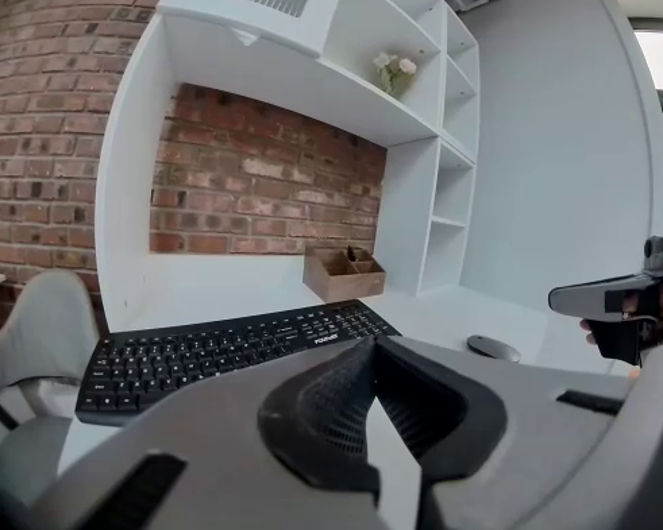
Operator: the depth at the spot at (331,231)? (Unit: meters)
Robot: 0.746
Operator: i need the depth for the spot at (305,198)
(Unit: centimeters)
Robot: 66.5
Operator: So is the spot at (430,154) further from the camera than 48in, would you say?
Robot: no
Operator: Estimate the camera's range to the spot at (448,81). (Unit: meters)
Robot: 0.515
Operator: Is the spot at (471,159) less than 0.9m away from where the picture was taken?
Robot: yes
